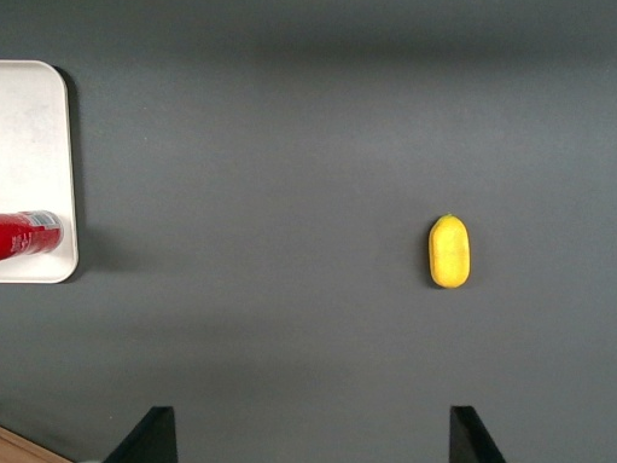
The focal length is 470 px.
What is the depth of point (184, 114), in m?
0.56
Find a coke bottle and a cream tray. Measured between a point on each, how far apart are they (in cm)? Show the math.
Coke bottle: at (3, 237), depth: about 46.3 cm
Cream tray: at (0, 122), depth: about 55.9 cm
Gap in the image plane: about 16.0 cm
Depth gap = 55.9 - 46.3 = 9.6 cm
Total distance = sqrt(gap in the image plane^2 + depth gap^2) = sqrt(16.0^2 + 9.6^2) = 18.7 cm
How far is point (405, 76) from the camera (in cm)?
55.7
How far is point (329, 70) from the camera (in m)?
0.56
